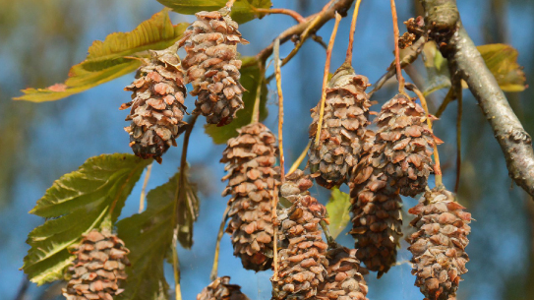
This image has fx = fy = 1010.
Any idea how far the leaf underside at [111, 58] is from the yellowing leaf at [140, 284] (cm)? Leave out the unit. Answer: 4.0
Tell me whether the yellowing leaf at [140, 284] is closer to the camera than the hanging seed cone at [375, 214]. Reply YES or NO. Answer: NO.
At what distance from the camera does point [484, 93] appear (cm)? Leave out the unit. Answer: 15.4
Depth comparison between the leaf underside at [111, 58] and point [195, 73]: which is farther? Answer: leaf underside at [111, 58]
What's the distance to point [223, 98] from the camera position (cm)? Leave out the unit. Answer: 13.6
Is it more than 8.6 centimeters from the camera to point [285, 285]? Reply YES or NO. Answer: YES.
